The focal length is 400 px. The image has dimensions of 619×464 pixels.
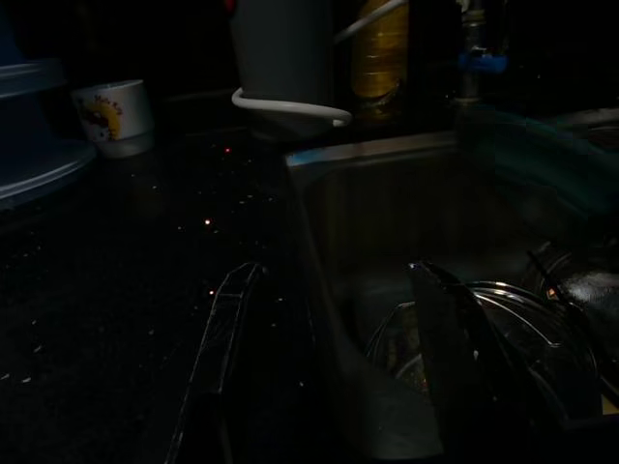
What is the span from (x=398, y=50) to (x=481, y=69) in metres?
0.098

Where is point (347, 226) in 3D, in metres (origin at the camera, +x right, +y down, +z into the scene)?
(0.040, -0.005, 0.455)

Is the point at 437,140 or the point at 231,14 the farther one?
the point at 437,140

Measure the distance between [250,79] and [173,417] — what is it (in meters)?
0.414

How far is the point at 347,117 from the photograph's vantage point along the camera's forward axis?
42.1cm

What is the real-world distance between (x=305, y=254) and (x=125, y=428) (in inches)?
5.47

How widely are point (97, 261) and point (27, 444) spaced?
0.132 meters

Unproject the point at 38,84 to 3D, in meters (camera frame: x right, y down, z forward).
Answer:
(-0.249, -0.133, 0.357)

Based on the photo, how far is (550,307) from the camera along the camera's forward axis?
310 mm

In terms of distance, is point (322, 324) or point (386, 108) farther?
point (386, 108)

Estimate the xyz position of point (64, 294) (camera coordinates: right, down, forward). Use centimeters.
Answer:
(-14.0, 3.6, 22.2)

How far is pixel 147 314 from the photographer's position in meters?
0.197

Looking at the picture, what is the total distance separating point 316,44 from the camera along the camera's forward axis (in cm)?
41.0

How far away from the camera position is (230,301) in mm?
83

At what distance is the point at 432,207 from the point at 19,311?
1.366ft

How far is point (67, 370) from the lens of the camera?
0.550 feet

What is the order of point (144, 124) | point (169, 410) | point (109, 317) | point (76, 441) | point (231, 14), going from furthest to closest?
point (144, 124) → point (231, 14) → point (109, 317) → point (76, 441) → point (169, 410)

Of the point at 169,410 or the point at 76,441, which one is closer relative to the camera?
the point at 169,410

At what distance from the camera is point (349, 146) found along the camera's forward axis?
46.5 centimetres

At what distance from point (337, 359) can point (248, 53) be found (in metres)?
0.342

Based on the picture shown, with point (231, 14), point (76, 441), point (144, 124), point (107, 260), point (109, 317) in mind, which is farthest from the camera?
point (144, 124)

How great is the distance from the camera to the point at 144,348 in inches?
6.92

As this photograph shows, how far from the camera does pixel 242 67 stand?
1.394ft
